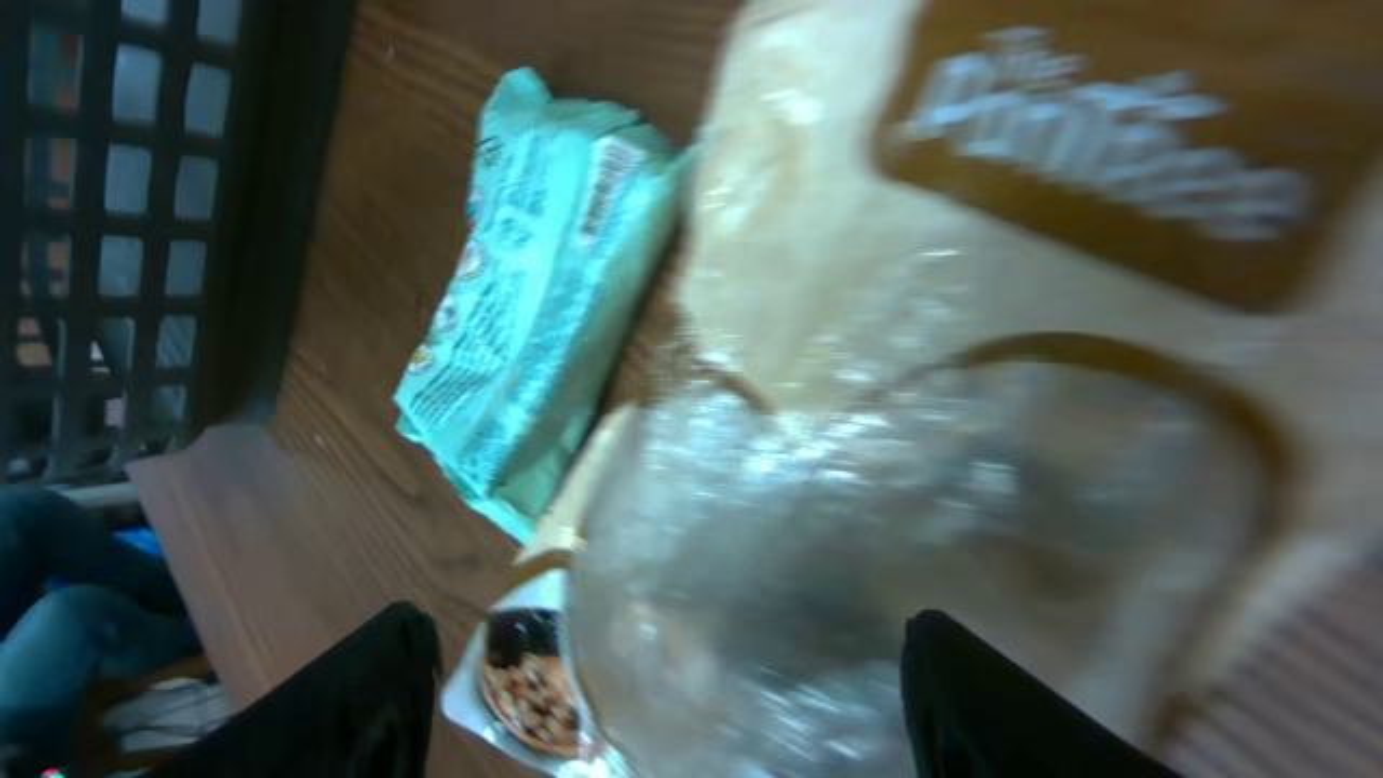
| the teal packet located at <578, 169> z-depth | 19.0 centimeters |
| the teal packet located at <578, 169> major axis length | 12.2 centimeters |
